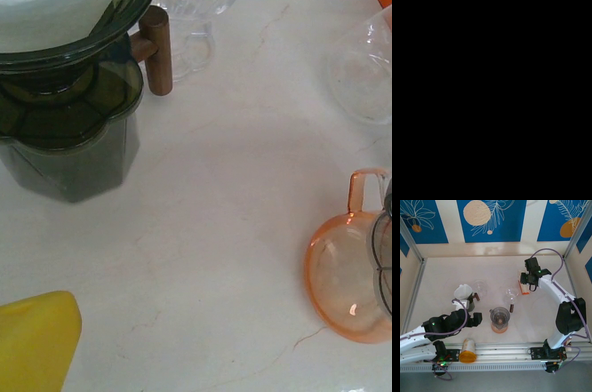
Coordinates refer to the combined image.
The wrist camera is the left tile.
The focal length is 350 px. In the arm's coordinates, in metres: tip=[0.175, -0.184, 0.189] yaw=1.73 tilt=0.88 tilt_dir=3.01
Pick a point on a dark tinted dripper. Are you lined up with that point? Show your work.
Dark tinted dripper: pixel (127, 14)
Going straight down, the gripper lands at: (173, 316)
Error right in the image ≈ -0.043 m
Error up in the image ≈ 0.099 m
Image right, in the arm's axes = (cos(yaw), sin(yaw)) = (cos(1.73), sin(1.73)) = (-0.159, 0.987)
Image up, in the arm's axes = (-sin(yaw), cos(yaw)) = (-0.987, -0.159)
Move = error right × image right + error up × image up = -0.043 × (-0.159, 0.987) + 0.099 × (-0.987, -0.159) = (-0.091, -0.058) m
Target = tip + move = (0.175, -0.184) + (-0.091, -0.058) = (0.084, -0.242) m
Distance to move = √((-0.091)² + (-0.058)²) = 0.108 m
Lined up (within 0.02 m)? 0.108 ≥ 0.02, so no
